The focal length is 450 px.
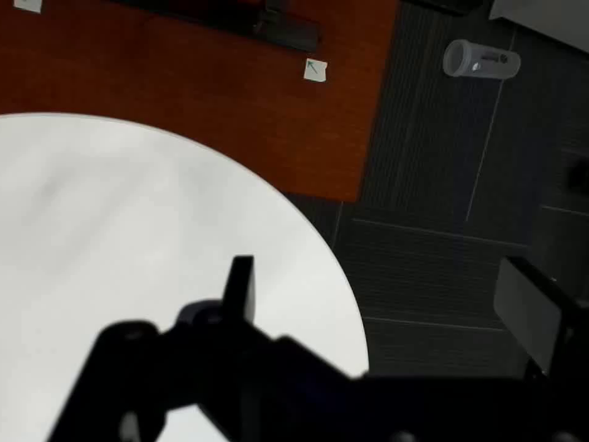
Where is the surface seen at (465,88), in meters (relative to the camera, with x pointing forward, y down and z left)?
(1.392, -0.407, -0.527)

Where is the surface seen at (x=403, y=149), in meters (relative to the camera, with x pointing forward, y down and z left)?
(1.382, -0.219, -0.333)

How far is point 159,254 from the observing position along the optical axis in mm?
423

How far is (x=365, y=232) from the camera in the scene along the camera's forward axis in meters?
1.41

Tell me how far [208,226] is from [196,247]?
23 millimetres

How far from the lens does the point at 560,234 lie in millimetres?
1583

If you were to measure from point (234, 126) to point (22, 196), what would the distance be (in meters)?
0.58

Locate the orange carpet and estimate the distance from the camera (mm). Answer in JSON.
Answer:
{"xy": [292, 141], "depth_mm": 958}

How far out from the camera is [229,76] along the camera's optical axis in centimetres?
90.1

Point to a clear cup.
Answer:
(485, 62)

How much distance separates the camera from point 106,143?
392 millimetres

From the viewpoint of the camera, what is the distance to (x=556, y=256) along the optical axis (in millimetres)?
1600

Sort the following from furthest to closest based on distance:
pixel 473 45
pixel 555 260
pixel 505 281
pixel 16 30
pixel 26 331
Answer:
pixel 555 260 > pixel 473 45 > pixel 16 30 > pixel 26 331 > pixel 505 281

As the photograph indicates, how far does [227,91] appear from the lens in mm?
906

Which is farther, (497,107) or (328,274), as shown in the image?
(497,107)

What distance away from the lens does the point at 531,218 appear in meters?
1.54

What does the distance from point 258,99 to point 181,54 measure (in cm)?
17.0

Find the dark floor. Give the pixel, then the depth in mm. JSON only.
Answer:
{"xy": [434, 245], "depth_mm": 1473}

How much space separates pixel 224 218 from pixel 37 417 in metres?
0.26

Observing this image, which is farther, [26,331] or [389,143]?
[389,143]
